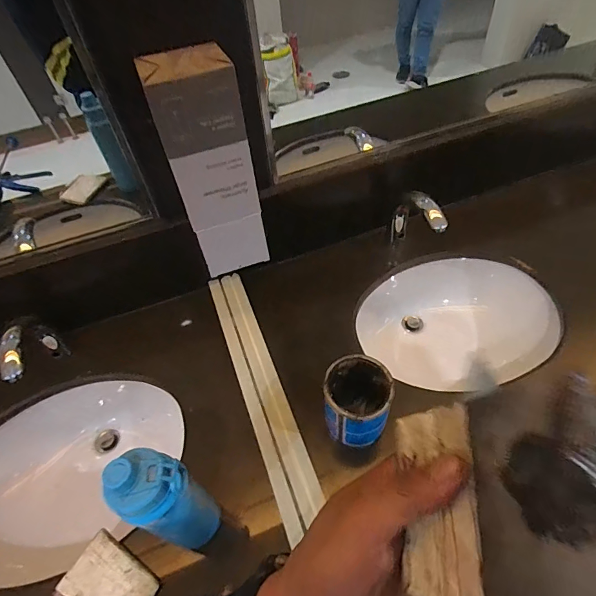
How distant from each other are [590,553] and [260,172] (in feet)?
2.39

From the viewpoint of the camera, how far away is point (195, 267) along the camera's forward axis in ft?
2.97

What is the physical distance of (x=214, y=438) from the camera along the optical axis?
0.71 m

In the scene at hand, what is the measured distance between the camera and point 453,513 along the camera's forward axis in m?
0.19

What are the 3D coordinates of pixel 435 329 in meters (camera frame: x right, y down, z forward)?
(0.356, 0.081, 1.040)

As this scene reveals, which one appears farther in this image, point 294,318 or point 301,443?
point 294,318

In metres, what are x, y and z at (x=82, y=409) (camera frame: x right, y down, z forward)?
(-0.479, 0.249, 0.891)

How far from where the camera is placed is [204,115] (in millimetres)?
561

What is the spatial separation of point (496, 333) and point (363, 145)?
56.6 cm

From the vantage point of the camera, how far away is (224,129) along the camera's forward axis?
23.21 inches

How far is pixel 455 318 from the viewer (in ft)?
3.35

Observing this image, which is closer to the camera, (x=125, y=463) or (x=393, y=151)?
(x=125, y=463)

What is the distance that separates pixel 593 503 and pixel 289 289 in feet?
2.83

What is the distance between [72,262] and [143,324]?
21.6cm

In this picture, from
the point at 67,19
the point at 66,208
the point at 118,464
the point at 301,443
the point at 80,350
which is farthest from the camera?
the point at 66,208

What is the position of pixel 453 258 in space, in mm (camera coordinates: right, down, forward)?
(386, -98, 992)

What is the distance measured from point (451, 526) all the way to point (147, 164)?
0.73m

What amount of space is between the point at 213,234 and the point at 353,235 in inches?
17.17

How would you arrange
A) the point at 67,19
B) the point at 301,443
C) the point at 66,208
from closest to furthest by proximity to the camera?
the point at 67,19 < the point at 301,443 < the point at 66,208

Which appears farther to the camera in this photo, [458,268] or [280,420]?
[458,268]

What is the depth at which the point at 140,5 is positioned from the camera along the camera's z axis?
0.53 m

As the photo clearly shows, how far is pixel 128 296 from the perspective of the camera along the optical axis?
2.903 ft

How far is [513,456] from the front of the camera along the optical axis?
173 millimetres
